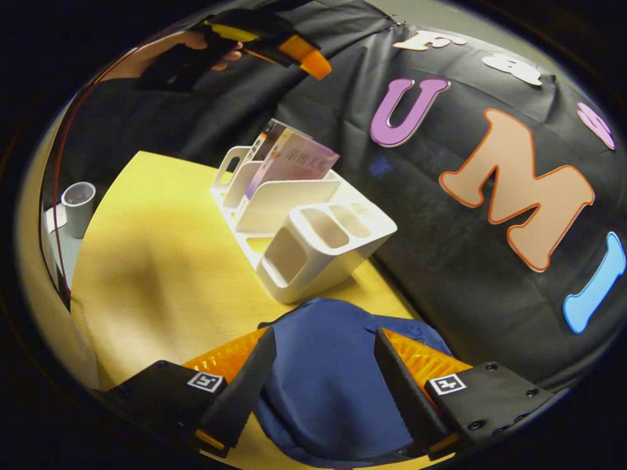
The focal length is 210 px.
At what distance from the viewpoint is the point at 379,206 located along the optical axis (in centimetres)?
59.0

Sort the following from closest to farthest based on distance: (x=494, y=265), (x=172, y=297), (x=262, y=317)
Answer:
(x=172, y=297)
(x=262, y=317)
(x=494, y=265)

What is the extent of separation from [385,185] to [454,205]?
0.22m

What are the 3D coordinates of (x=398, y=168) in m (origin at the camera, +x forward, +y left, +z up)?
(0.525, -0.236, 0.217)

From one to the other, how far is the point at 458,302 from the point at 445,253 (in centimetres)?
14.7

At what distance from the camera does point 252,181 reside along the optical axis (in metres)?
0.37

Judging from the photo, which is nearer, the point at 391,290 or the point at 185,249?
the point at 185,249

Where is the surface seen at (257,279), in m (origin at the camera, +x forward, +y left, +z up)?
(0.319, 0.092, -0.081)

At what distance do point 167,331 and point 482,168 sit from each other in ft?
2.10

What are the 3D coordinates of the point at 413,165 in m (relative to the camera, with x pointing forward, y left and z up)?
(0.484, -0.264, 0.215)

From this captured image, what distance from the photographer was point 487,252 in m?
0.34

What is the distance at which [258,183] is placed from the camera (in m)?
0.36

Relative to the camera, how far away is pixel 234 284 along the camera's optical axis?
28.7 centimetres

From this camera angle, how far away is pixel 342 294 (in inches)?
16.62

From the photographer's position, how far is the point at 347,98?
2.275 ft

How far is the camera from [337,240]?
0.32 meters

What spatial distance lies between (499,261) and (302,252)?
425mm

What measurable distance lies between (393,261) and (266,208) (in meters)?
0.40

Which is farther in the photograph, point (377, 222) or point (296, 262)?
point (377, 222)

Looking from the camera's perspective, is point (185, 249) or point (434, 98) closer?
point (185, 249)

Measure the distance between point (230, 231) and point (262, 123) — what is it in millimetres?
747

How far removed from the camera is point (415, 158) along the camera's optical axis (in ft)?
1.57

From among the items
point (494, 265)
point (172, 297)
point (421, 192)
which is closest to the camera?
point (172, 297)
